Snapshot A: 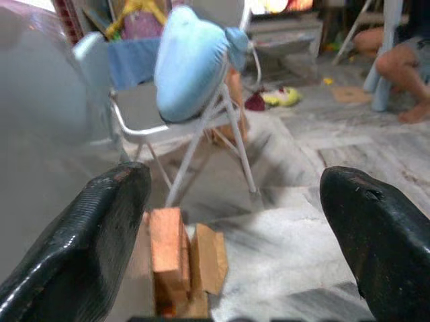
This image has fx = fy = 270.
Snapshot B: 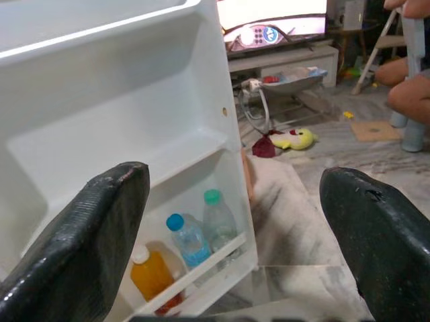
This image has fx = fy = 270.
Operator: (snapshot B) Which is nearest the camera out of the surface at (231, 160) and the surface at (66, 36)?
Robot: From the camera's viewpoint, the closer of the surface at (231, 160) and the surface at (66, 36) is the surface at (66, 36).
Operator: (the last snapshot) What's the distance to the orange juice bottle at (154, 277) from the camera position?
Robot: The estimated depth of the orange juice bottle at (154, 277) from the camera is 19.7 inches.
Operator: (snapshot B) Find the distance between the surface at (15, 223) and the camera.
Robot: Measured from the camera, the surface at (15, 223) is 13.3 inches away.
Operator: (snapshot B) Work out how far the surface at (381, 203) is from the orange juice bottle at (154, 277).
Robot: distance from the surface at (381, 203) to the orange juice bottle at (154, 277) is roughly 19.8 inches
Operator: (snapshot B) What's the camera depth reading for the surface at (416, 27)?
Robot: Looking through the camera, the surface at (416, 27) is about 42.2 inches away.
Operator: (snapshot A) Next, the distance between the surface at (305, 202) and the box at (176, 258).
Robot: The surface at (305, 202) and the box at (176, 258) are 23.3 inches apart.
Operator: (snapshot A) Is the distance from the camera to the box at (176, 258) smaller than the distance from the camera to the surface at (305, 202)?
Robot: yes
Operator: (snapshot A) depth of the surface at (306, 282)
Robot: The camera's distance to the surface at (306, 282) comes out to 33.1 inches.
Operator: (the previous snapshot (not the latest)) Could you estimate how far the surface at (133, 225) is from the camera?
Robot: Seen from the camera, the surface at (133, 225) lies at a depth of 3.4 inches.
